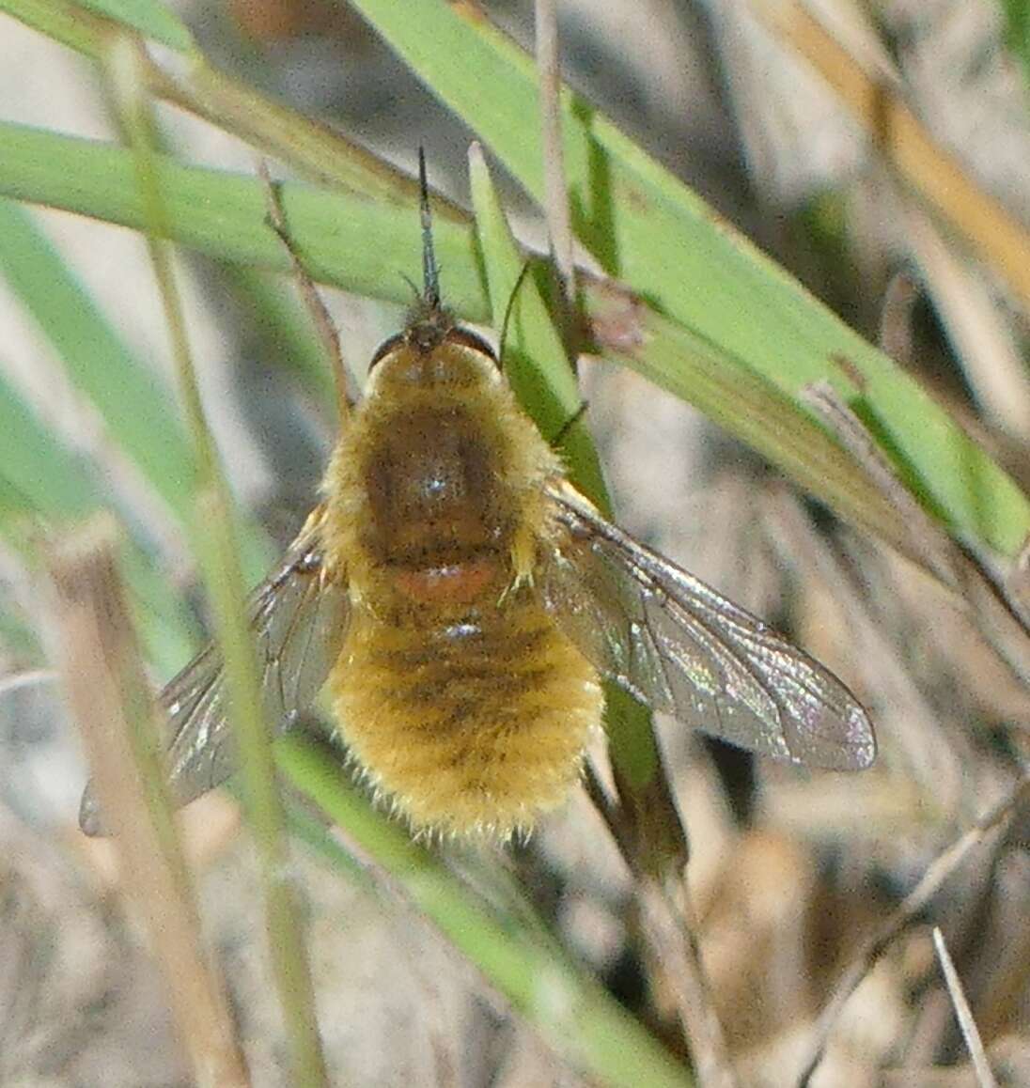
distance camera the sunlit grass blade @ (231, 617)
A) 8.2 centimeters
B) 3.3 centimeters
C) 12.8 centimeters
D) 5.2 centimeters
D
